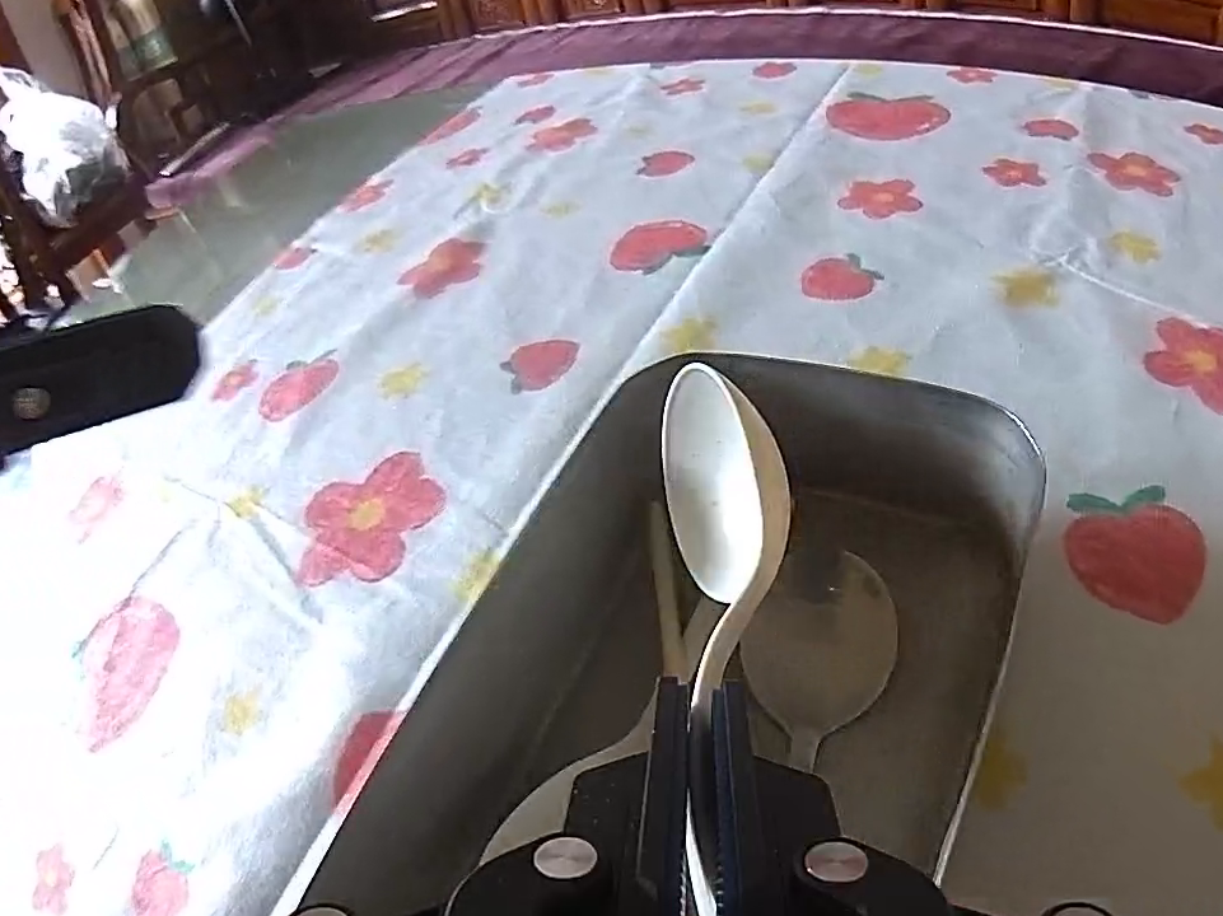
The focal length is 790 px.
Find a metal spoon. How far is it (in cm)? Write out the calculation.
Pixel: (825, 641)
Edges: (779, 728), (867, 563)
Size in pixels = sqrt((867 - 779)^2 + (728 - 563)^2) = 187 px
Actual size: about 5.3 cm
Depth = focal length * actual size / size in pixels = 790 * 5.3 / 187 = 22.4 cm
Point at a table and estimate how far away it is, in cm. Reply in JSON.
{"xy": [1149, 253], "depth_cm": 31.4}
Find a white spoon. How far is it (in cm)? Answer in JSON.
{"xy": [723, 501], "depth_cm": 17.0}
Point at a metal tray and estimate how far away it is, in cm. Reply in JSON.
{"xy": [1009, 470], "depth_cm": 19.8}
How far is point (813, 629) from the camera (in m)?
0.21
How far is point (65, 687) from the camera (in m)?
0.27
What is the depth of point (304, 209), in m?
0.55
